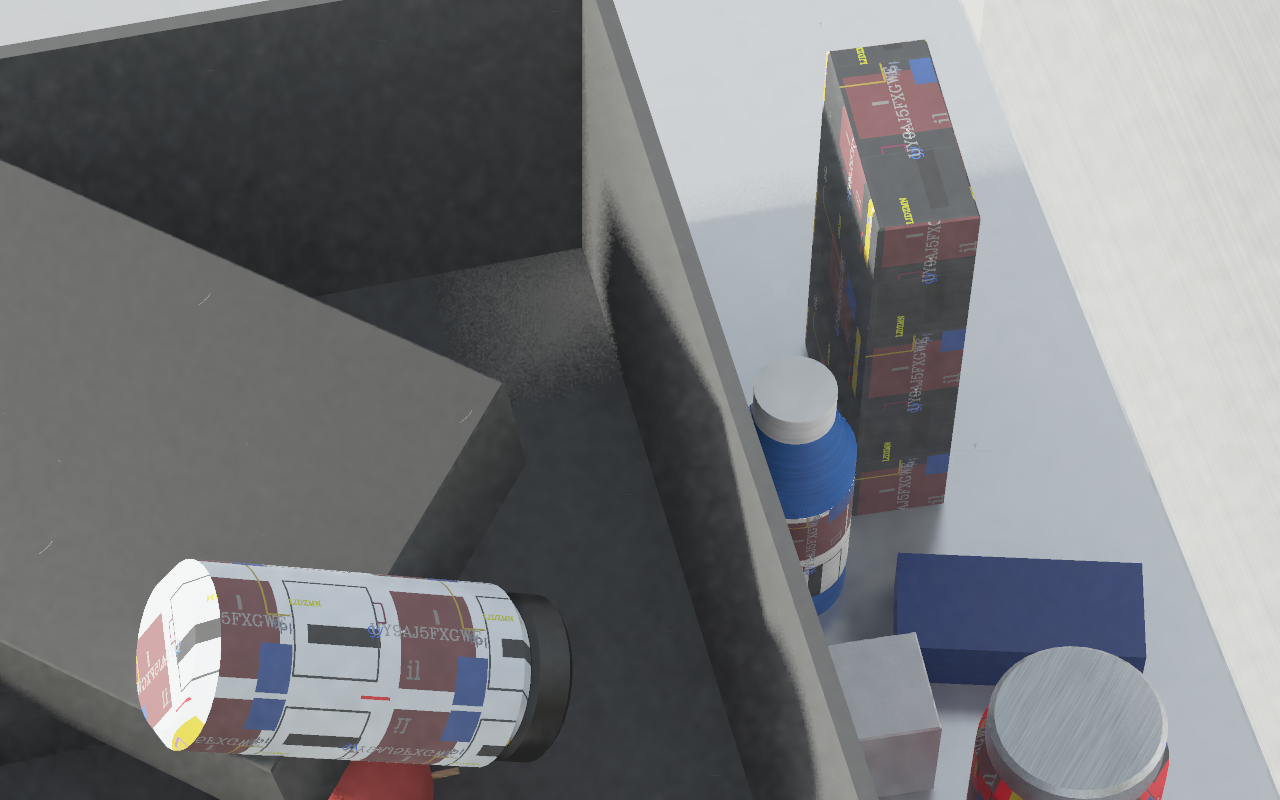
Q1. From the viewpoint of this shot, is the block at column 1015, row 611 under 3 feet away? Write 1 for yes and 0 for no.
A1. 0

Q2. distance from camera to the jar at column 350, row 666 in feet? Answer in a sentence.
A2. The image puts the jar at column 350, row 666 at a depth of 3.9 feet.

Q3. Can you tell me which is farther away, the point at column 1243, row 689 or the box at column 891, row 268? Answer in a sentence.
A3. Of the point at column 1243, row 689 and the box at column 891, row 268, the more distant from the viewpoint is the point at column 1243, row 689.

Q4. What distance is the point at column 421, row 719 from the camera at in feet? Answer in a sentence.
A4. The point at column 421, row 719 is at a depth of 3.9 feet.

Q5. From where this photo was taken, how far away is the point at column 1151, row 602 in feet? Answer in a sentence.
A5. The point at column 1151, row 602 lies at roughly 4.7 feet from the camera.

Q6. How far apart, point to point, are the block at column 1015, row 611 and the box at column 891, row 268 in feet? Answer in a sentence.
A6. As the crow flies, the block at column 1015, row 611 to the box at column 891, row 268 is 0.5 feet.

